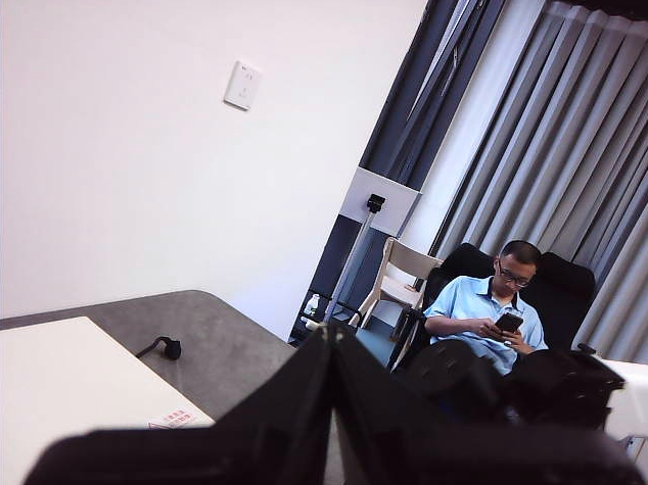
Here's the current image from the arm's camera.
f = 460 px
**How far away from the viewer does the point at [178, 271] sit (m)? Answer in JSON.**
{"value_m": 1.01}

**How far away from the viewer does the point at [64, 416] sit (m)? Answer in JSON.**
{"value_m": 0.37}

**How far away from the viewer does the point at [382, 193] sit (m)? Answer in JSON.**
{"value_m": 1.82}

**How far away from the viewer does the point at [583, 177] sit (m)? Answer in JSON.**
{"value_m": 2.98}

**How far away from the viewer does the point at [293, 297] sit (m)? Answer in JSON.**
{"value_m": 1.49}

